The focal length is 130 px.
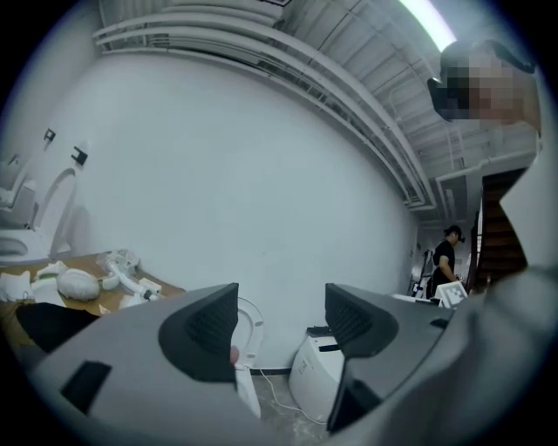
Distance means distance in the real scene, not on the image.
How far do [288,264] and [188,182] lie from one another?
2.772ft

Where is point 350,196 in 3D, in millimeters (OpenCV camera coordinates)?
(705, -264, 1207)

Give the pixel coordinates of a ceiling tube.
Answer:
[427,22]

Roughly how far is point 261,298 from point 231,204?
2.119 feet

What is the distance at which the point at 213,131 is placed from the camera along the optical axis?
767 millimetres

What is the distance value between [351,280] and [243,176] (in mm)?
1325

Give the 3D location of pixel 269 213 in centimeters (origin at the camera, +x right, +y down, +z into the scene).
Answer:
(-6.8, -6.1, 87.7)

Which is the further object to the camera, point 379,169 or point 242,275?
point 379,169

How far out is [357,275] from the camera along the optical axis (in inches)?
46.11

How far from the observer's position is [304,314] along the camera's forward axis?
36.17 inches

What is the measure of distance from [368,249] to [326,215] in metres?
0.704

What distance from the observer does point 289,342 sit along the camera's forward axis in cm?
84.4

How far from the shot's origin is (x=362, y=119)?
1.004m

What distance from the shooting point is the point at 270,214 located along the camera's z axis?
0.879m

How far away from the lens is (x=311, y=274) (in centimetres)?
96.7

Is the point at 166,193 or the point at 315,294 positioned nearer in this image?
the point at 166,193

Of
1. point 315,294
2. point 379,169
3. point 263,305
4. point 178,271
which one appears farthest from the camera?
point 379,169

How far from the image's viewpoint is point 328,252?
1.043 metres
